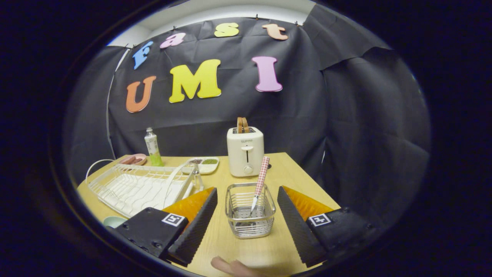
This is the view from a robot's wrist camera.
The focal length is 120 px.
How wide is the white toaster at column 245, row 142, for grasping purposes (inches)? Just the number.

4.5

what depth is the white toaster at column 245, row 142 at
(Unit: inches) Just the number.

14.9

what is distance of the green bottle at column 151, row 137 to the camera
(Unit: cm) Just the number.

42.4

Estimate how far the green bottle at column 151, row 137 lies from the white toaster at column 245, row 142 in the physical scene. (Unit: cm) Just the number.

43.0

